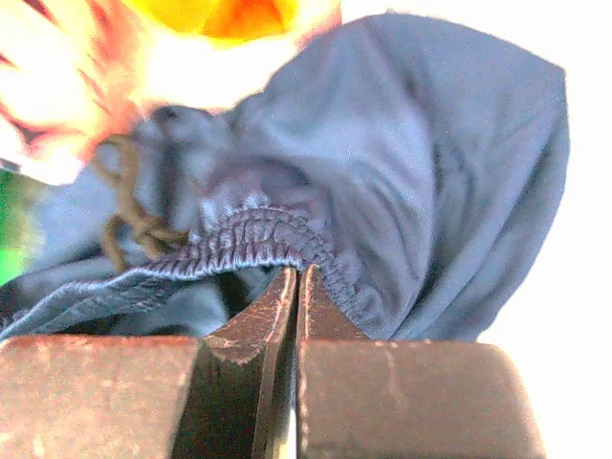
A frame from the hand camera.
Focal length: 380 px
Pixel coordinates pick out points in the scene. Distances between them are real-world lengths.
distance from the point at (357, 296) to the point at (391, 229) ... 4 cm
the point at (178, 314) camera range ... 25 cm
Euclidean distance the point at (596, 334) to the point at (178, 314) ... 27 cm
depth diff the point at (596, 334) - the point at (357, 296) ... 5 cm
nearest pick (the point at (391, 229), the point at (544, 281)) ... The point at (391, 229)
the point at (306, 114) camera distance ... 24 cm
